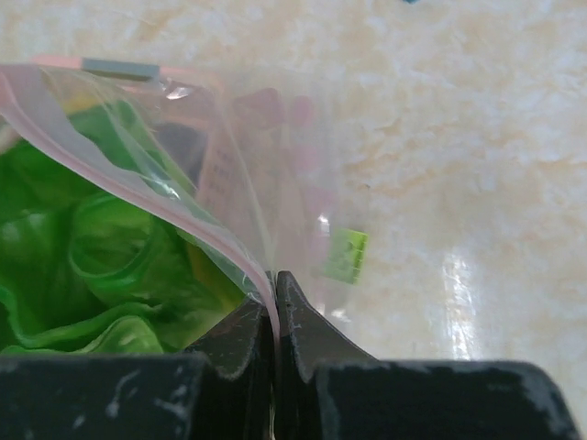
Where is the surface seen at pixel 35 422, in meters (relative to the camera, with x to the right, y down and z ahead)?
(-0.019, 0.015, 0.029)

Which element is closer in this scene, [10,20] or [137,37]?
[137,37]

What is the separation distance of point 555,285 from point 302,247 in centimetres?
22.2

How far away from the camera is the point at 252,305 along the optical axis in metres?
0.105

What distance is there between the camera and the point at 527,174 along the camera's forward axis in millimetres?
353

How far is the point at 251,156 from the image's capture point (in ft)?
1.323

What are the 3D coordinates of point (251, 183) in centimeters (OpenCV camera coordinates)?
(-4.2, -3.6, 39.9)

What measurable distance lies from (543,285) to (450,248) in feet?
0.266

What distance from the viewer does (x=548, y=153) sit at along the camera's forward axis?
0.351m

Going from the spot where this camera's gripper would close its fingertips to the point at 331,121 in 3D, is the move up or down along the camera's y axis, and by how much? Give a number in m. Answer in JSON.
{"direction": "up", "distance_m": 0.118}

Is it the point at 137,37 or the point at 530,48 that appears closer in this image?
the point at 530,48

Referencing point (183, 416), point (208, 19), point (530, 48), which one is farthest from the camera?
point (208, 19)

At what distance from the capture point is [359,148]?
0.383 m

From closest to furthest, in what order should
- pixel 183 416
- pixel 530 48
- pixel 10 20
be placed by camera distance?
pixel 183 416, pixel 530 48, pixel 10 20

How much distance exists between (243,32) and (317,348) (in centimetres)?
41.4

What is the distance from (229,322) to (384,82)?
0.348m

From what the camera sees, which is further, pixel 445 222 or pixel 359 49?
pixel 359 49

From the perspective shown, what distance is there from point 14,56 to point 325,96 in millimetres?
390

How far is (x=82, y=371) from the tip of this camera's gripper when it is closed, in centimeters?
11.8

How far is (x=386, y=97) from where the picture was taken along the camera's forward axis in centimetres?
38.4

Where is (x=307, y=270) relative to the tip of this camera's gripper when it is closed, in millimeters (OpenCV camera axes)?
(20, 27, 230)

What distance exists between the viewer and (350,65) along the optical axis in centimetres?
39.5

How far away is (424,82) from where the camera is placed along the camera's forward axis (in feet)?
1.245

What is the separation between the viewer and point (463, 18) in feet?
1.244

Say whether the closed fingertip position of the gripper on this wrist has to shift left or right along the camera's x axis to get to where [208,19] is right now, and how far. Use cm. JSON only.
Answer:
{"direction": "left", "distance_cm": 8.7}

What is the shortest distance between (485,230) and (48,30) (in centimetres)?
53.8

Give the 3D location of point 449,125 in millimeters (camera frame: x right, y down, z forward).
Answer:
(145, -88, 370)
